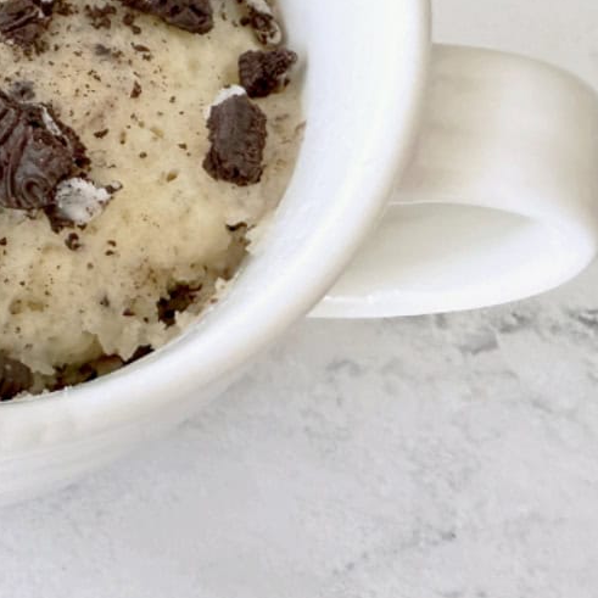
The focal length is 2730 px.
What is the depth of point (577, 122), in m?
0.295
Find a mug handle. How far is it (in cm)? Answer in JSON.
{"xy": [487, 193], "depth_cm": 29.4}
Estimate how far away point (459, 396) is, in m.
0.380
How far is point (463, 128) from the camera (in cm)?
29.5
